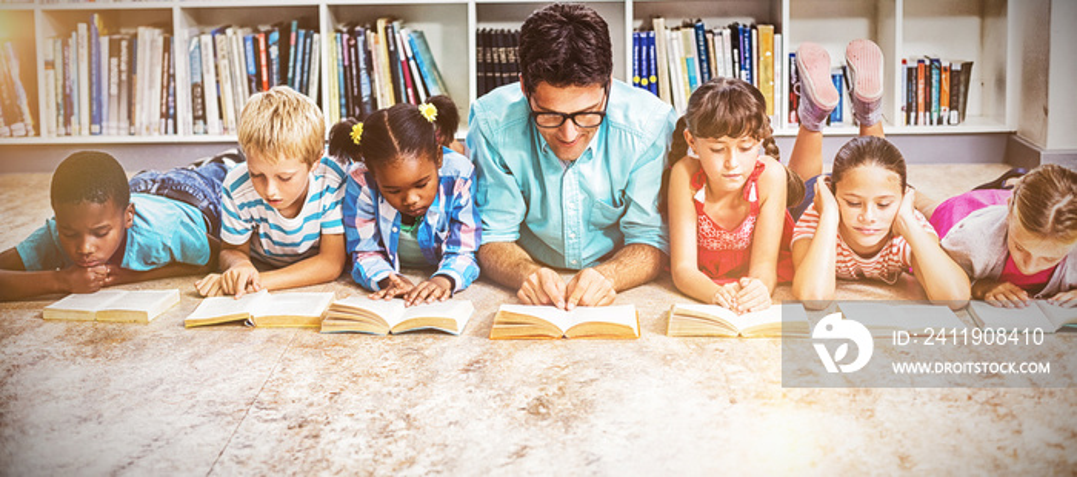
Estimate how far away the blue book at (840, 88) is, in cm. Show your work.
Edge pixels: (840, 67), (835, 124)
Physical span ≈ 21.9 cm
Apparent span = √((840 - 835)² + (124 - 67)²) = 57 px
Focal length ≈ 960 px
Distance = focal length · physical span / apparent span = 960 · 21.9 / 57 = 368.8 cm
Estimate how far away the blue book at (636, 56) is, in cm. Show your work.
Edge pixels: (636, 31), (637, 87)
Physical span ≈ 21.7 cm
Apparent span = √((637 - 636)² + (87 - 31)²) = 56 px
Distance = focal length · physical span / apparent span = 960 · 21.7 / 56 = 372.0 cm
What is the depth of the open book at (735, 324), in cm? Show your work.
Edge pixels: (667, 320), (807, 320)
Physical span ≈ 28.5 cm
Apparent span = 807 - 667 = 140 px
Distance = focal length · physical span / apparent span = 960 · 28.5 / 140 = 195.4 cm
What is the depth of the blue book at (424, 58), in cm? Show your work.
Edge pixels: (413, 29), (438, 94)
Physical span ≈ 27.6 cm
Apparent span = √((438 - 413)² + (94 - 29)²) = 70 px
Distance = focal length · physical span / apparent span = 960 · 27.6 / 70 = 378.5 cm
